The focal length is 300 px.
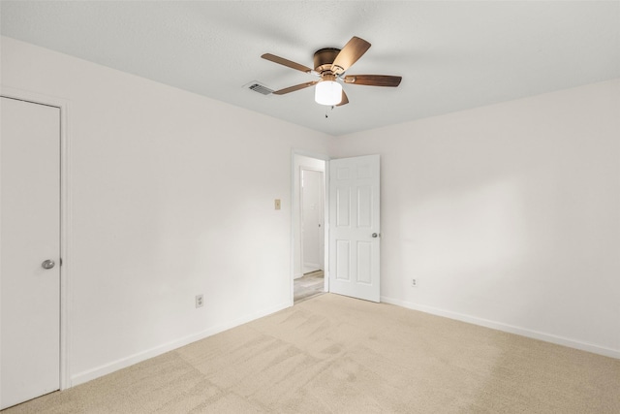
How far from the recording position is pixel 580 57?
89.4 inches

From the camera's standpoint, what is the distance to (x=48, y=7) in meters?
1.71

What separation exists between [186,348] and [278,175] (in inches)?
86.0

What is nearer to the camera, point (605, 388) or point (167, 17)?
point (167, 17)

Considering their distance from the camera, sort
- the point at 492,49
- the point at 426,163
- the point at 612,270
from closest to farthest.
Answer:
the point at 492,49
the point at 612,270
the point at 426,163

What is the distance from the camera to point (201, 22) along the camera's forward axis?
185cm

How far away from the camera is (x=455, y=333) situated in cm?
318

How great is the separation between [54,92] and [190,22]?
1.22 m

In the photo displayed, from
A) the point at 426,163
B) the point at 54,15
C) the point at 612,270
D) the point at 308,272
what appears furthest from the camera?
the point at 308,272

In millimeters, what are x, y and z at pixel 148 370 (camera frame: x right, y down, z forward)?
(-1331, 1351, 2459)

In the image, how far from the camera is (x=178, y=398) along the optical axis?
2.10 metres

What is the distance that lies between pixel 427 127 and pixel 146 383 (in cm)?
393

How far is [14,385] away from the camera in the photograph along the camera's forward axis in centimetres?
202

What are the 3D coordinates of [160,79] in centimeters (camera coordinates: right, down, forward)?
(-134, -114, 266)

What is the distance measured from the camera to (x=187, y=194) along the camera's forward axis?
2945mm

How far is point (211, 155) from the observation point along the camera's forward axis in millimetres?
3154

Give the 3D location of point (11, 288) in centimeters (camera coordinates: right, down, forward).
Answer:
(-203, 55, 202)

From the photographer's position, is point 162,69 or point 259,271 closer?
point 162,69

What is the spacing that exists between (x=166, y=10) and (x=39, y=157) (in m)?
1.40

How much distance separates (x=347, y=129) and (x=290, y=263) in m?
2.09

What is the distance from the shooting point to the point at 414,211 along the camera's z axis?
12.9 feet

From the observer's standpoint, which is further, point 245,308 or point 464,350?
point 245,308

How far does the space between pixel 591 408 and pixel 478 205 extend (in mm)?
1980
